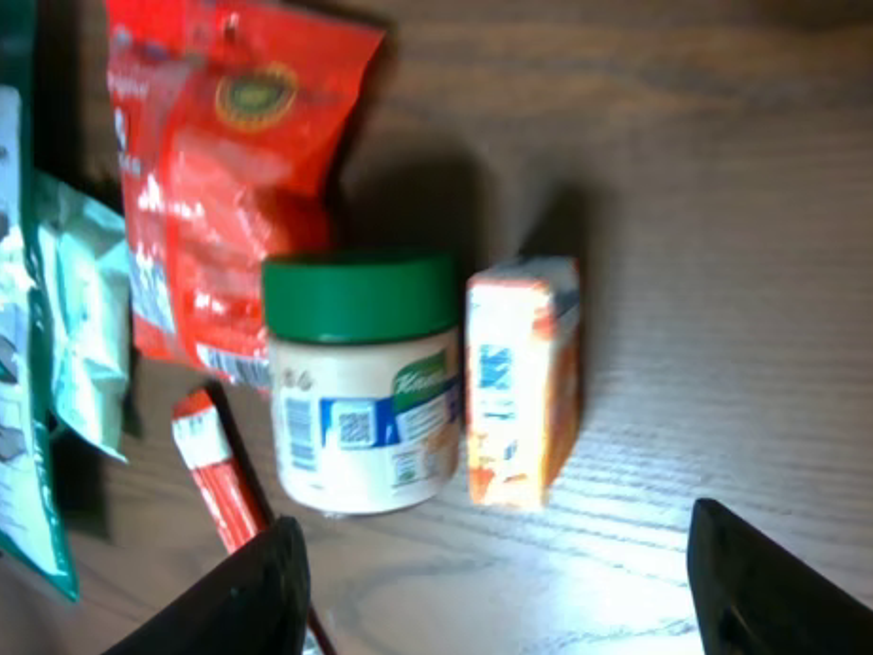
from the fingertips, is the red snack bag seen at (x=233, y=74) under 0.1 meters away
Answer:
Nope.
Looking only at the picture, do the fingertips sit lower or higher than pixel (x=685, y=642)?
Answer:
Higher.
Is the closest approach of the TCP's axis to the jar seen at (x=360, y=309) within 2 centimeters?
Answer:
Nope.
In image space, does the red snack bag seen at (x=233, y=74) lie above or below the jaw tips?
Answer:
Above.
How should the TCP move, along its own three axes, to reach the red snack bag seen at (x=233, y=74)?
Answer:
8.9 centimeters left, 6.6 centimeters up, 16.3 centimeters forward.
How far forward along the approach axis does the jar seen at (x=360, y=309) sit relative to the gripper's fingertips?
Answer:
Roughly 10.0 centimeters.
